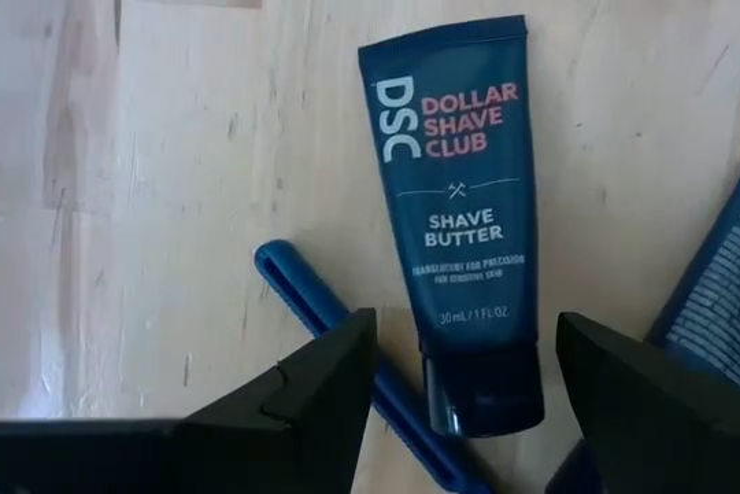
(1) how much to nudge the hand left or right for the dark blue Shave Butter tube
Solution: left: 0.4 cm
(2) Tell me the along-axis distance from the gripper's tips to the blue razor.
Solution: 1.0 cm
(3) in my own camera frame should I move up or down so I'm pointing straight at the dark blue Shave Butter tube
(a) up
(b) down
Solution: (a) up
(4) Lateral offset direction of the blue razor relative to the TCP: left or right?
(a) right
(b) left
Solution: (b) left
